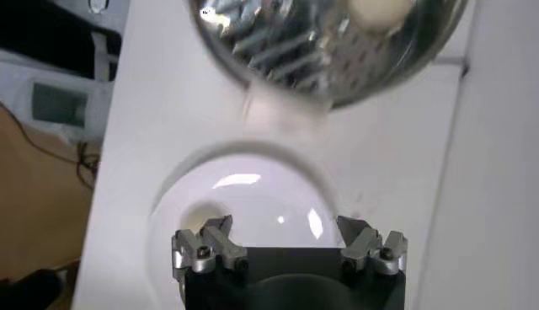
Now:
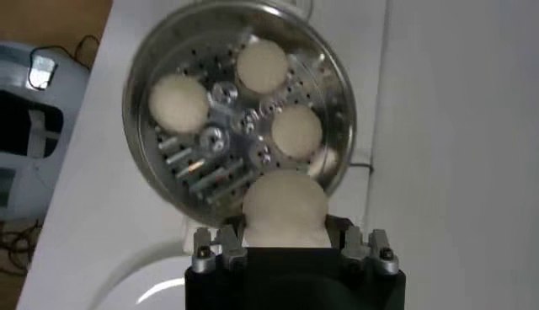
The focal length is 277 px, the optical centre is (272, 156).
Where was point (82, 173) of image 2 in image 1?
[140, 65]
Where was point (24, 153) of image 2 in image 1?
[92, 77]
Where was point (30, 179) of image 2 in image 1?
[100, 102]
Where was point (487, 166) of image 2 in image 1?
out of view
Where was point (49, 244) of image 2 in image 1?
[115, 136]
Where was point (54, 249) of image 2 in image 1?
[120, 142]
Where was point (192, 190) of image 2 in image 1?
[255, 62]
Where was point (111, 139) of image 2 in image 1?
[166, 28]
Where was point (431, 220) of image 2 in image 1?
out of view
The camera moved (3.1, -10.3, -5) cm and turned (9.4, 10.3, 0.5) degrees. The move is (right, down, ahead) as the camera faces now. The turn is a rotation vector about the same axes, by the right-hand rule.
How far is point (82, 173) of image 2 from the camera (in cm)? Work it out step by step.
In image 1: (140, 65)
Lens distortion: small
Without the rotation = (140, 65) rotated by (-9.4, -10.3, -0.5) degrees = (79, 108)
Shift in y = 108 - 173 = -65 px
Pixels from centre = 108 - 156 = -48 px
Depth = (focal length * move down - pixels from centre * move ahead) / shift = (277 * (-10.3) - (-48) * (-5)) / (-65) = (-2853.1 - 240) / (-65) = -3093.1 / (-65) = 47.6 cm
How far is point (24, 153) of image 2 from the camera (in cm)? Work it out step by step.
In image 1: (92, 77)
Lens distortion: small
Without the rotation = (92, 77) rotated by (-9.4, -10.3, -0.5) degrees = (19, 118)
Shift in y = 118 - 153 = -35 px
Pixels from centre = 118 - 156 = -38 px
Depth = (focal length * move down - pixels from centre * move ahead) / shift = (277 * (-10.3) - (-38) * (-5)) / (-35) = (-2853.1 - 190) / (-35) = -3043.1 / (-35) = 86.9 cm
